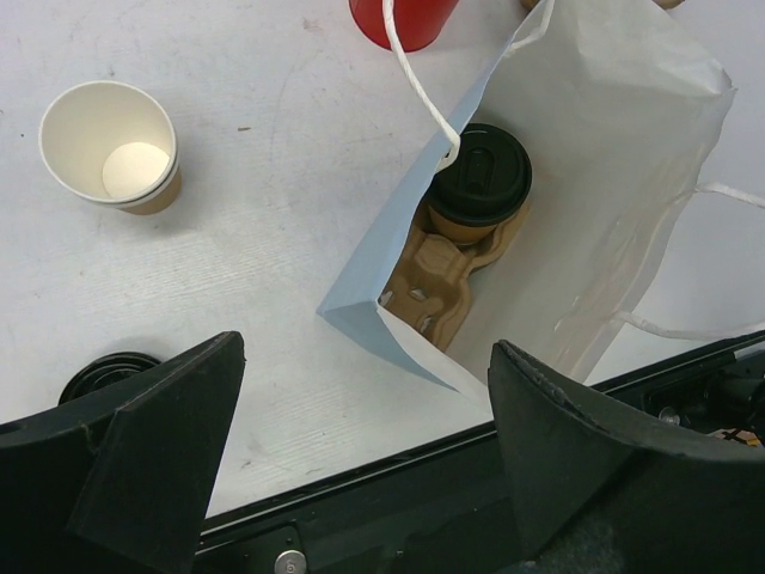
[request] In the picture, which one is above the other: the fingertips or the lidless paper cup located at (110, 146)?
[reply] The lidless paper cup located at (110, 146).
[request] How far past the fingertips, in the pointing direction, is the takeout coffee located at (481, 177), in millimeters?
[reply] Approx. 222 mm.
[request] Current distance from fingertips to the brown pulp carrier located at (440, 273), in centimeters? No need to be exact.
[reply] Approx. 29 cm.
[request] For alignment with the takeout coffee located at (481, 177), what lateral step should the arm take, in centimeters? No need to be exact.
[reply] 8 cm to the right.
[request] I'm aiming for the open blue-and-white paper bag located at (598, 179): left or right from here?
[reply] Right.
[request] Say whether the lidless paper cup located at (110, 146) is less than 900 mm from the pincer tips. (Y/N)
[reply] Y.
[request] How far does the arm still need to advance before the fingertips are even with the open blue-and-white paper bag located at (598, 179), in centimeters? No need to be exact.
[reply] Approx. 20 cm.
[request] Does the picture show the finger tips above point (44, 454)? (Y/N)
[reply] Y.
